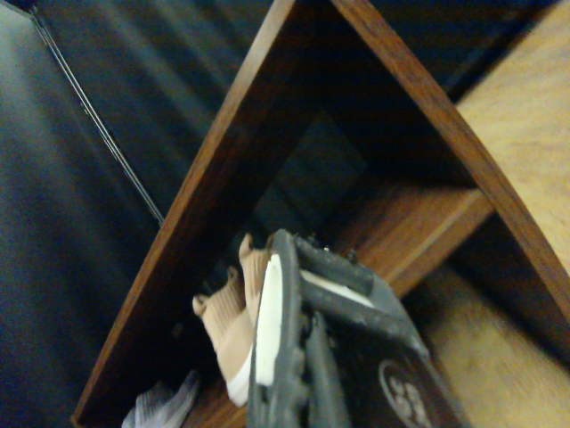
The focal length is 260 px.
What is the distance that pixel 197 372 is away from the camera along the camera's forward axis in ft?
1.071

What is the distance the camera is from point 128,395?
310 millimetres

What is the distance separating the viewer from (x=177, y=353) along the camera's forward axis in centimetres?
35.6

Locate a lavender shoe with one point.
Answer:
(164,406)

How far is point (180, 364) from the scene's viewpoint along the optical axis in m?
0.341
